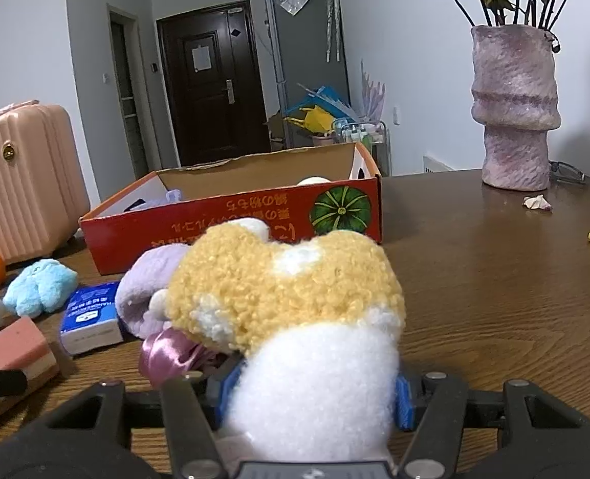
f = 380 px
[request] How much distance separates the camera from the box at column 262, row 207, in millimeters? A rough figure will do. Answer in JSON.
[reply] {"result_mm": 361}
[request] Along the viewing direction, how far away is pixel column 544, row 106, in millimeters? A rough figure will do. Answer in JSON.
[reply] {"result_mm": 412}
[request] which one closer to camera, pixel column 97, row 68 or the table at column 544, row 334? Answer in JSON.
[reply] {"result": "table at column 544, row 334"}
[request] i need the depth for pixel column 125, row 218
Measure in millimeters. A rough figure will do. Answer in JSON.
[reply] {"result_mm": 373}
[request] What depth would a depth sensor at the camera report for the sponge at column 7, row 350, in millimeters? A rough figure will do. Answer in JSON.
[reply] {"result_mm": 219}
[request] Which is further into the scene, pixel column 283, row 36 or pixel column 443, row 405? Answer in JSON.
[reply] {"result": "pixel column 283, row 36"}
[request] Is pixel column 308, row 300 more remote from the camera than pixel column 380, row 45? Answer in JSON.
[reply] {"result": false}
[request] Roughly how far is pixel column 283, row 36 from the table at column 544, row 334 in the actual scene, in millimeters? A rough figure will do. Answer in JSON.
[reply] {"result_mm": 2975}
